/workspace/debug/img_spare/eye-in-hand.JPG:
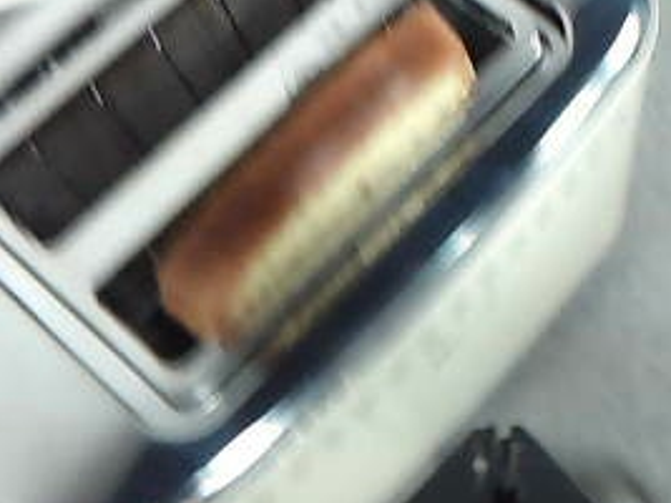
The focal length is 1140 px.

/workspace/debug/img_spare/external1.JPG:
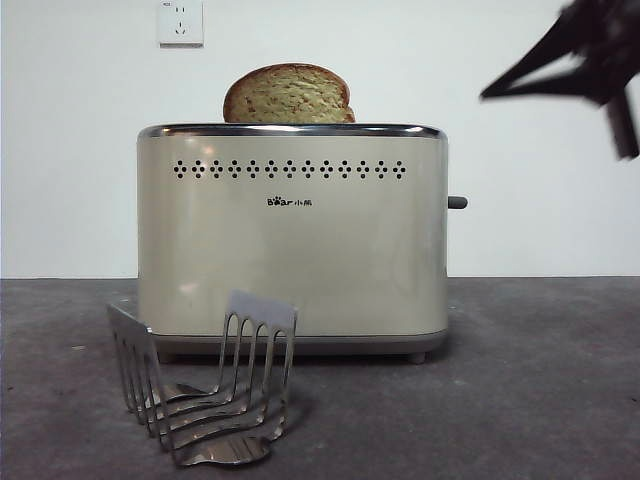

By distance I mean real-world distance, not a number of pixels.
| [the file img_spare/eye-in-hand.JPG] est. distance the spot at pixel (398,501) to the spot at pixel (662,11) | 26 centimetres |
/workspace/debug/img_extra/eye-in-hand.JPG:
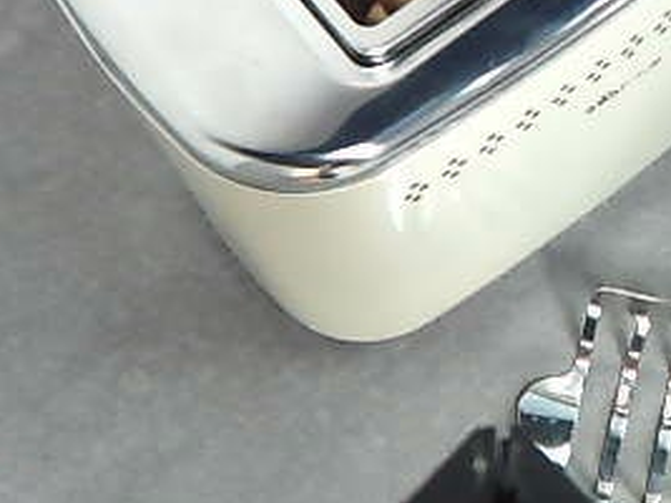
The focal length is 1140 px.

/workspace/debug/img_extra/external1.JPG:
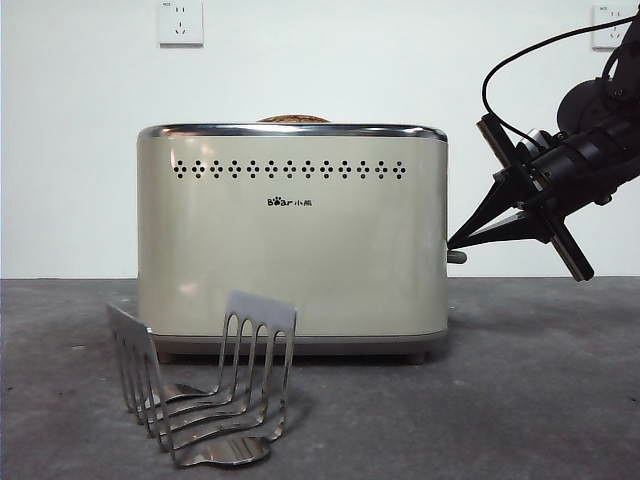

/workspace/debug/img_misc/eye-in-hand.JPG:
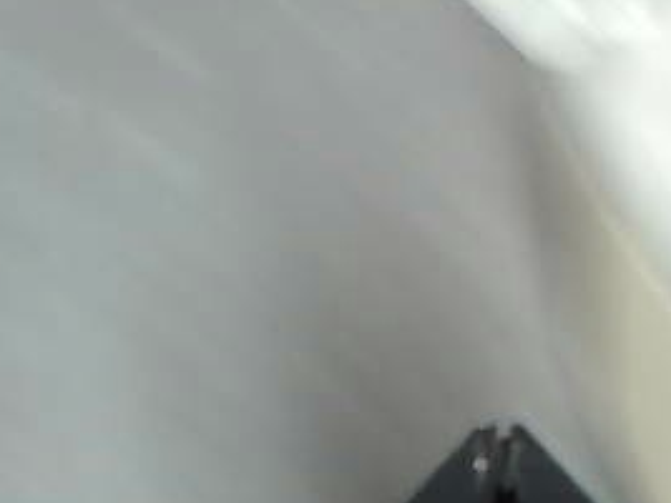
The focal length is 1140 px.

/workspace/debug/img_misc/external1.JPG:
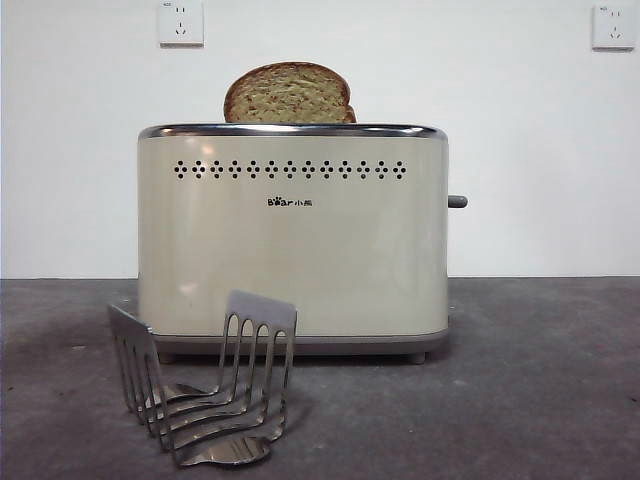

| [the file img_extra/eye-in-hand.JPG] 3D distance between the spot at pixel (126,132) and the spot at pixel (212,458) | 15 centimetres |
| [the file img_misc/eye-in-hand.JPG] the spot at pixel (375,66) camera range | 59 centimetres |
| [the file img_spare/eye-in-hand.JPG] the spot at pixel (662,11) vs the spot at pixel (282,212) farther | the spot at pixel (662,11) |
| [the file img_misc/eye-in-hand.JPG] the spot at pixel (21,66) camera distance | 63 centimetres |
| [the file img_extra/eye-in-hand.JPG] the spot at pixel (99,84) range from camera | 53 centimetres |
